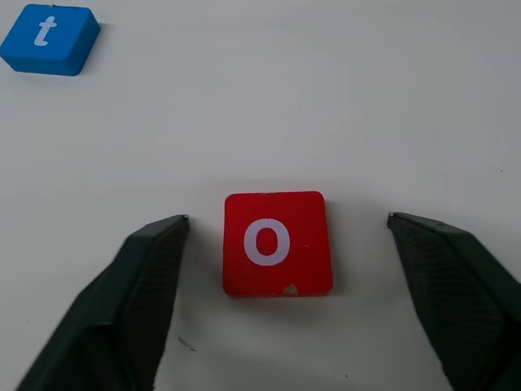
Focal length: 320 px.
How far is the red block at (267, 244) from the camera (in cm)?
9.2
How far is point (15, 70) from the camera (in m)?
0.134
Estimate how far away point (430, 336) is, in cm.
7.7
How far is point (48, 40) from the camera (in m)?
0.129
